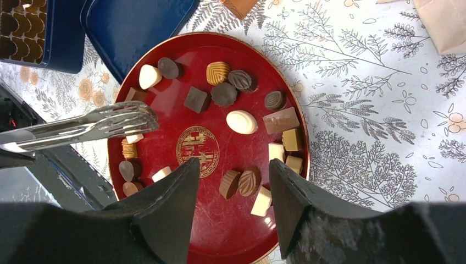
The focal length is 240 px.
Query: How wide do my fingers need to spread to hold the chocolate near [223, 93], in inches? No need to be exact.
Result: I'd say 1 in.
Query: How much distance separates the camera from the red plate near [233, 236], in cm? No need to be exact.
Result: Roughly 30 cm from the viewpoint.
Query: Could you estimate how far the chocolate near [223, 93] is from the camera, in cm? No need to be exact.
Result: Approximately 28 cm.
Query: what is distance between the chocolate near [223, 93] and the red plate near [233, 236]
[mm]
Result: It's about 180 mm.
